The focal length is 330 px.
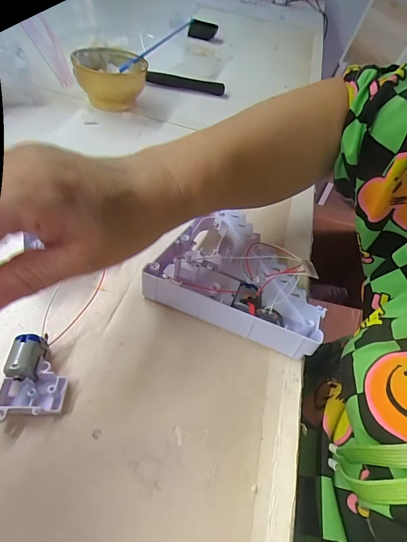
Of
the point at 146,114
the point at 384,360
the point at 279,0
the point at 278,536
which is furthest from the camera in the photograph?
the point at 279,0

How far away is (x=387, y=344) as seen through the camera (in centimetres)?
20.6

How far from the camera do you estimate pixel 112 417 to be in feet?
0.662

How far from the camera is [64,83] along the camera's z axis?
455mm

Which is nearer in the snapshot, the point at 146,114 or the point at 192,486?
the point at 192,486

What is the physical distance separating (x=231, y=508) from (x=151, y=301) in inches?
5.70

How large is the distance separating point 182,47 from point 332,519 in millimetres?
779

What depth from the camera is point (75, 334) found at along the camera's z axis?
0.770 ft

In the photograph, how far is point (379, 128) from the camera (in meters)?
0.239

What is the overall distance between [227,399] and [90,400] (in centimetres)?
8.7

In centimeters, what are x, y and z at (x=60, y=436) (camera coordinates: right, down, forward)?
(-8.4, 9.6, 19.2)

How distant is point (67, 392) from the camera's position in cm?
20.7

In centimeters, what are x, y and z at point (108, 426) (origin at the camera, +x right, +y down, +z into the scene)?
(-5.7, 9.4, 19.8)

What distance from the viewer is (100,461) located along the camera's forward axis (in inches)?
7.32

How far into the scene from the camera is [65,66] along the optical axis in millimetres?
436

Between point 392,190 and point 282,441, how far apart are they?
7.68 inches

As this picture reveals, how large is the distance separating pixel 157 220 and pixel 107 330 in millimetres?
103

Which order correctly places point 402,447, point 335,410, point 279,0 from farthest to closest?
point 279,0, point 335,410, point 402,447

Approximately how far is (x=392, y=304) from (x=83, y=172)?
22.0 centimetres

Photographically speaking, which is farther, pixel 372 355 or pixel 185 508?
pixel 372 355

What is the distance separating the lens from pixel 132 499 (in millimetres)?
177

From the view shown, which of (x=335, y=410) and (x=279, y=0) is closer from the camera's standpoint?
(x=335, y=410)

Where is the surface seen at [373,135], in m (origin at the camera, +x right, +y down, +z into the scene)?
(0.126, -0.101, 0.244)
